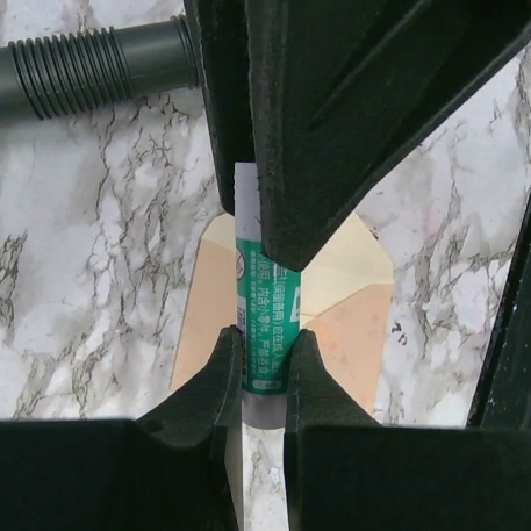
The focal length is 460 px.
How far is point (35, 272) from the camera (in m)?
0.302
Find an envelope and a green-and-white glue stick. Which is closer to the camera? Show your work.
Envelope: pixel (345, 284), depth ≈ 36.9 cm
Green-and-white glue stick: pixel (268, 289), depth ≈ 12.8 cm
Comparison: 12.8 < 36.9
Closer: green-and-white glue stick
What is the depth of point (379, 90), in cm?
10.3
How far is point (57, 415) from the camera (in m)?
0.301
